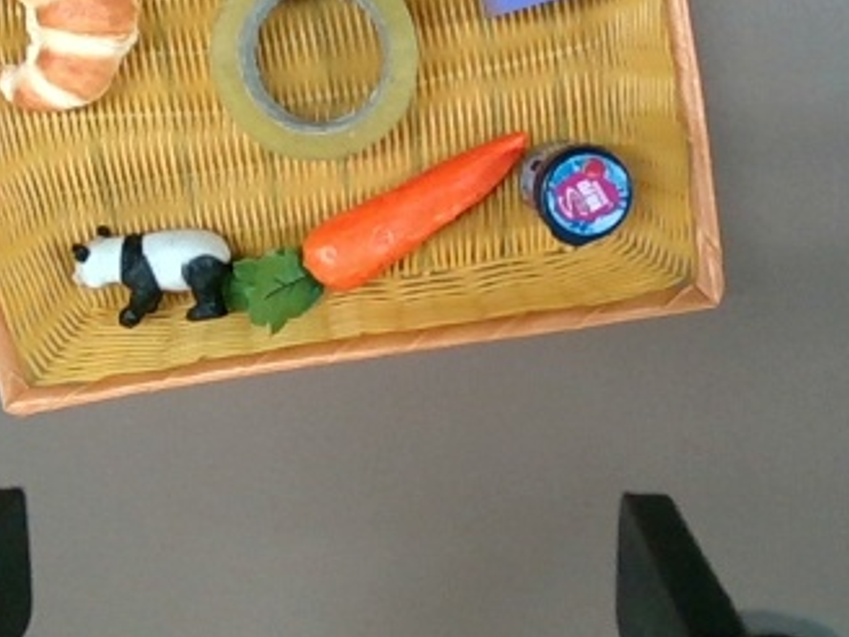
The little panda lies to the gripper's left.
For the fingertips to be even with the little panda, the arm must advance thirty-nine centimetres.
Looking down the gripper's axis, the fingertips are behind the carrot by thirty-nine centimetres.
